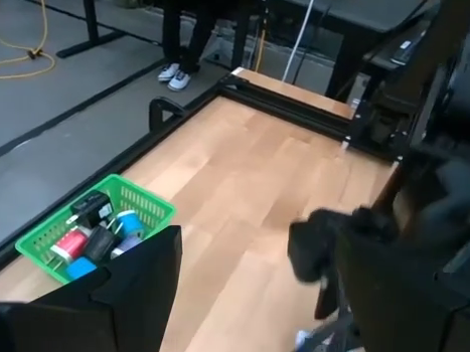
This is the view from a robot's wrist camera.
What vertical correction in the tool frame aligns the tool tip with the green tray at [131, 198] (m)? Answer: 0.119 down
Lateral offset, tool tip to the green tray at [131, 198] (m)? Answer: 0.145 to the left
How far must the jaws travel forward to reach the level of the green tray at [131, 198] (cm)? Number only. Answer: 32.2
